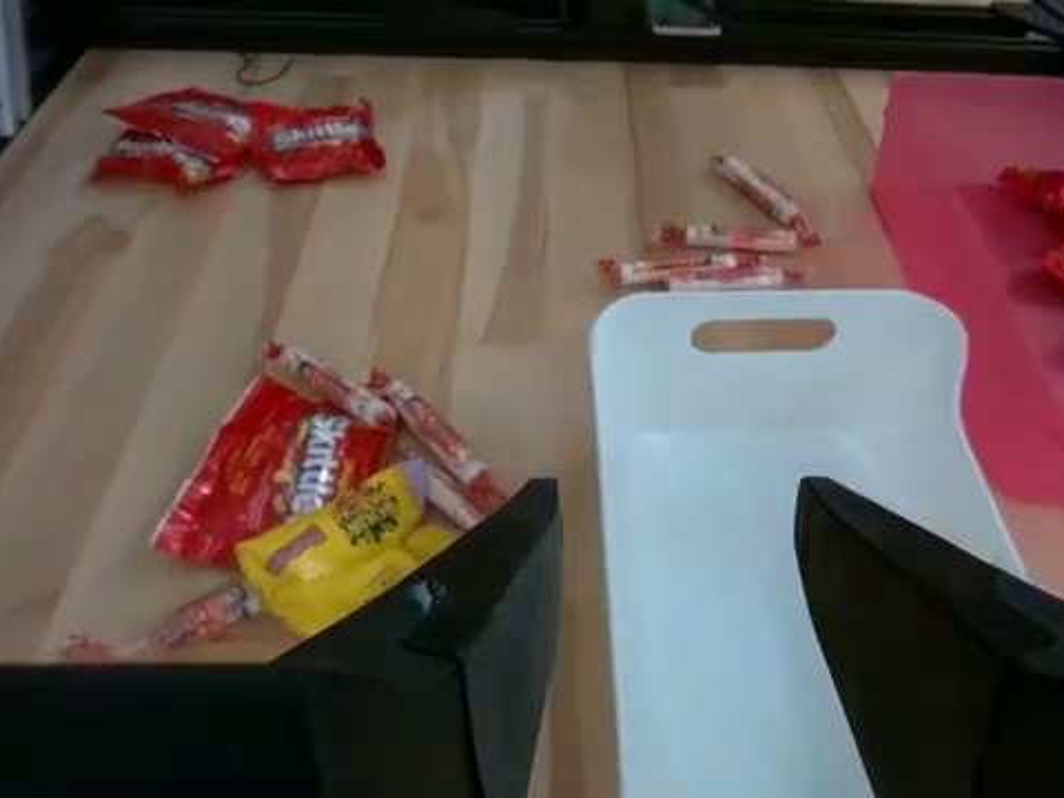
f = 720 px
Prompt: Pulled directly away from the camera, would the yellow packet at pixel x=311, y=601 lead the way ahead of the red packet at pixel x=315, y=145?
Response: no

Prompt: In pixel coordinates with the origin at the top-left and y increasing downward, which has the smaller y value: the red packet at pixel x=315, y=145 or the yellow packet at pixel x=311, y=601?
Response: the red packet

